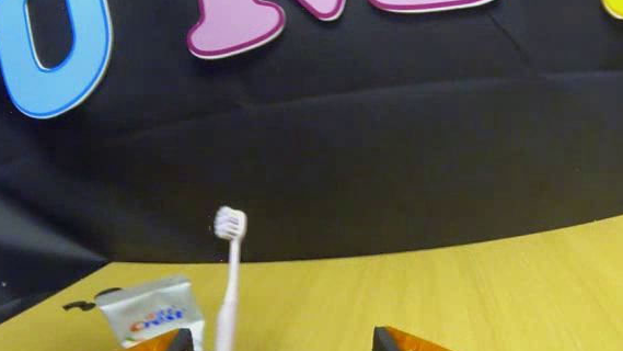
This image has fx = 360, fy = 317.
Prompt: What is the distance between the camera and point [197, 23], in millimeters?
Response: Roughly 367 millimeters.

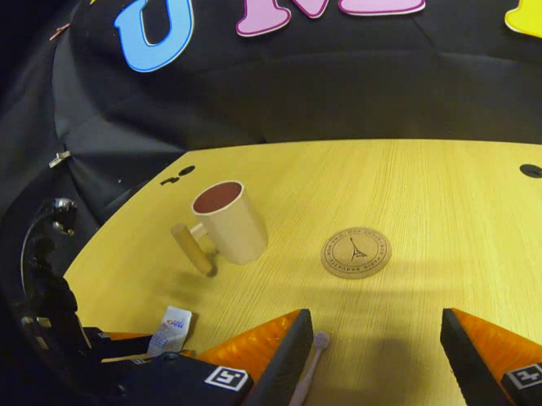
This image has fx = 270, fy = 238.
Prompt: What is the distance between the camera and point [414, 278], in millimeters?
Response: Roughly 244 millimeters.

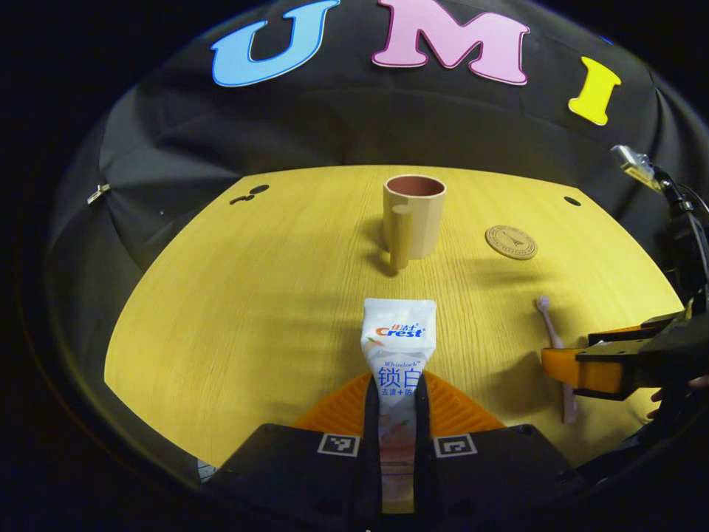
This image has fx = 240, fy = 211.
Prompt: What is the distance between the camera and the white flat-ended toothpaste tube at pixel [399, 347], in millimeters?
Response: Roughly 130 millimeters.

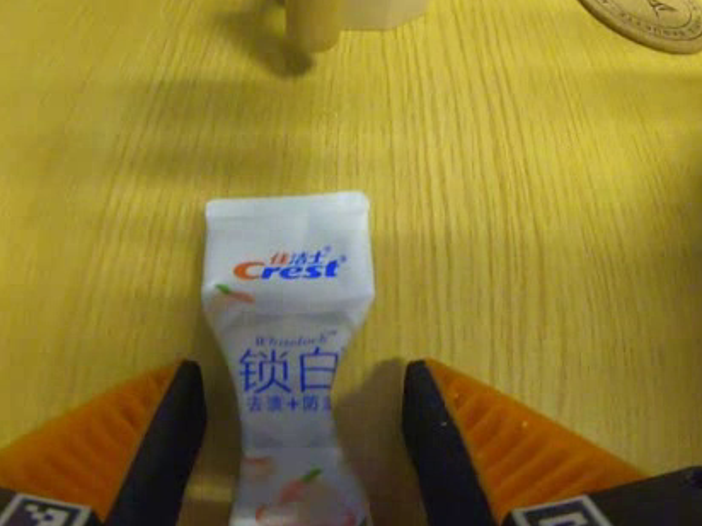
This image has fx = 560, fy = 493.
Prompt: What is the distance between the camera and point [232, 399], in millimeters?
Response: Roughly 157 millimeters.

